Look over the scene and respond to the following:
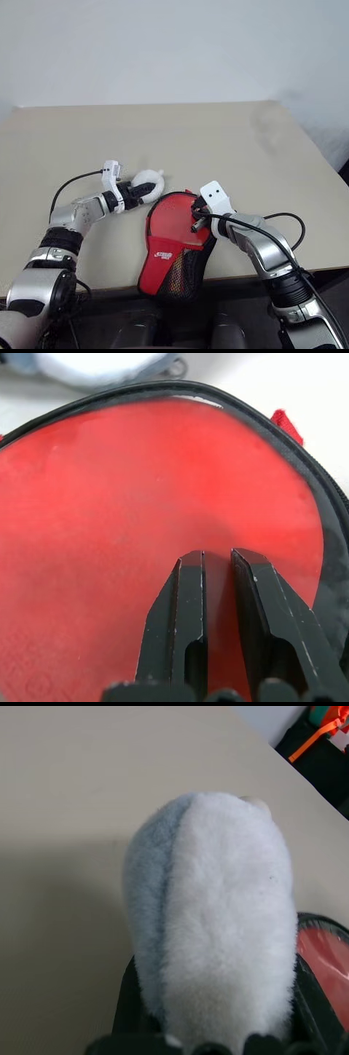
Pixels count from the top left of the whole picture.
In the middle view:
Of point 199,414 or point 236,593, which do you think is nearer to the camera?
point 236,593

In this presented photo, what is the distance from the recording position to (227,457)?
123mm

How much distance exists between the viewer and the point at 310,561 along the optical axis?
10.1 centimetres

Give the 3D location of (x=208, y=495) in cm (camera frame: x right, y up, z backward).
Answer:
(1.4, 1.3, -11.5)

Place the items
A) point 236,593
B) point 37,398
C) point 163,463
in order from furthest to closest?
point 37,398 > point 163,463 > point 236,593

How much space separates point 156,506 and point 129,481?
0.059ft

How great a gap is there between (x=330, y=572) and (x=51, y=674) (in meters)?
0.101

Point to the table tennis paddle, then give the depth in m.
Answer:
[122, 536], 0.112 m

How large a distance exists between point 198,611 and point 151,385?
0.395 ft

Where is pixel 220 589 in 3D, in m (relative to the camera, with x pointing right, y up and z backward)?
(0.016, -0.021, -0.097)

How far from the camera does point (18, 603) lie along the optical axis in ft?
0.350

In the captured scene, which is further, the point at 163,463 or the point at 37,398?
the point at 37,398

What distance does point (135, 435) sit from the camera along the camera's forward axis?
0.133m

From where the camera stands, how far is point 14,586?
0.110 metres

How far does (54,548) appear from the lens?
0.111 m

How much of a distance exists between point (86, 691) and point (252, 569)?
65 millimetres

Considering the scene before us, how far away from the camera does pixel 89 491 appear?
4.86 inches

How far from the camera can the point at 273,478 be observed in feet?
0.385
